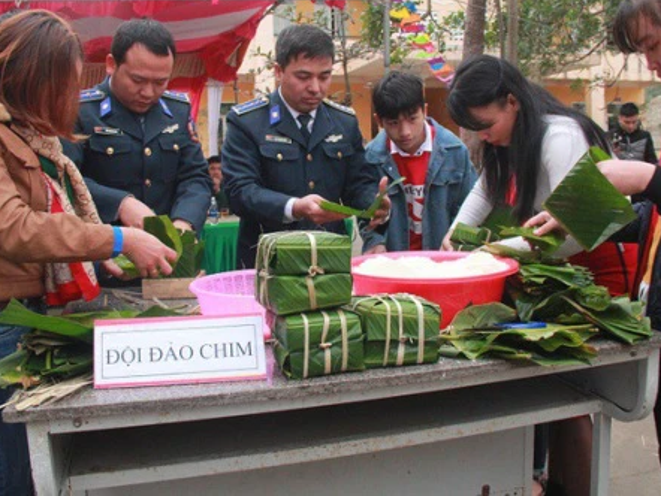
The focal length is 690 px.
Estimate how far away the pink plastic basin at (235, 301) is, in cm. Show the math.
Opposite edges: (191, 282), (269, 337)
Actual size ~ 20.8 cm
Size in pixels = sqrt((269 - 191)**2 + (337 - 282)**2) = 95 px
Distance = focal length * actual size / size in pixels = 690 * 20.8 / 95 = 151.1 cm
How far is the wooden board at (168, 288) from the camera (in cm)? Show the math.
Opposite edges: (141, 288), (190, 288)
Actual size ~ 13.7 cm
Size in pixels = 190 - 141 = 49 px
Distance = focal length * actual size / size in pixels = 690 * 13.7 / 49 = 192.9 cm
